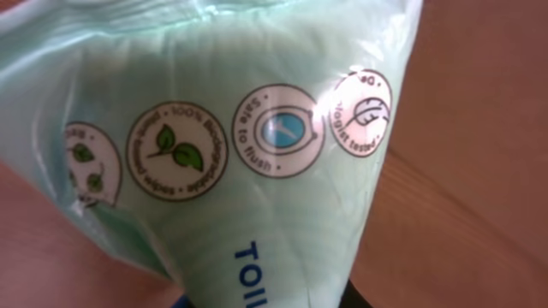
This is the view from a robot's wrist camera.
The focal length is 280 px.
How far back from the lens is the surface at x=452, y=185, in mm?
approx. 362 millimeters
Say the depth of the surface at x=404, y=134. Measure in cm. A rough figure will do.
approx. 32 centimeters
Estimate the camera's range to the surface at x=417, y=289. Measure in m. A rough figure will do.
approx. 0.30 meters
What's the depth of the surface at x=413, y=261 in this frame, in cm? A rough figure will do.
approx. 30 centimeters
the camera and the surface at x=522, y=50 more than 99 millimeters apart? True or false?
true
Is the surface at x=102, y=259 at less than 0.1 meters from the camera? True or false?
false
